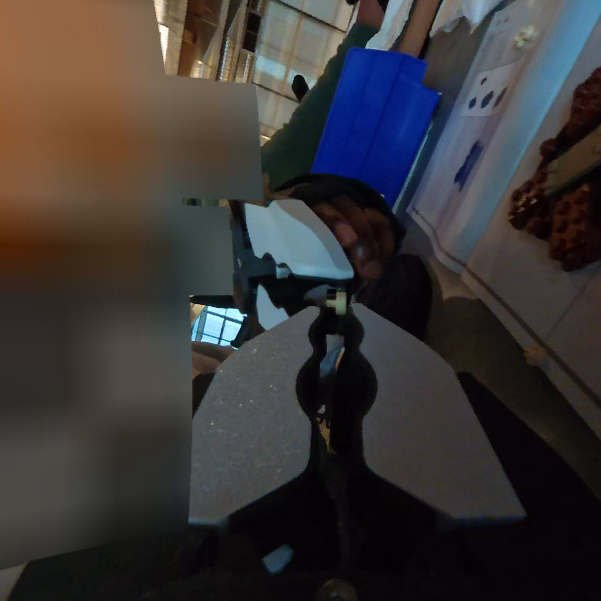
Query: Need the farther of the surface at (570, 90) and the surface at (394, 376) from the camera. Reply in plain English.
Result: My answer is the surface at (570, 90).
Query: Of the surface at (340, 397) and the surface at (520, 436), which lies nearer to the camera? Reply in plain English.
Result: The surface at (520, 436), it seems.
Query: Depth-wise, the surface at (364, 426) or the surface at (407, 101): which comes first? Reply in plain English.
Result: I'd say the surface at (364, 426).
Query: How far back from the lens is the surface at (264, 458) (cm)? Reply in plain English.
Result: I'd say 7 cm.
